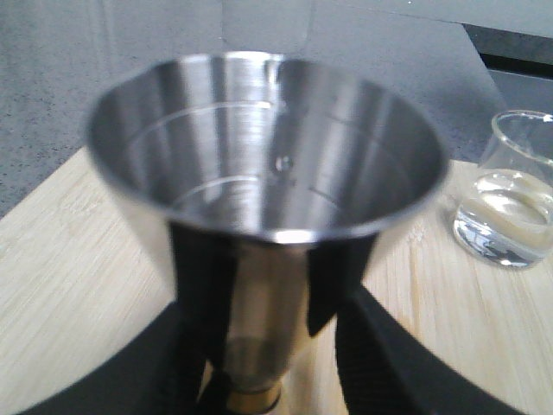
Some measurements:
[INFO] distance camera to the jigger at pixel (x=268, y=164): 9.2cm
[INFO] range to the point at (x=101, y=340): 15.4cm
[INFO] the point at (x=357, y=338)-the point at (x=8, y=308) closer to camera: the point at (x=357, y=338)
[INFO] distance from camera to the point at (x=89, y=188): 22.1cm
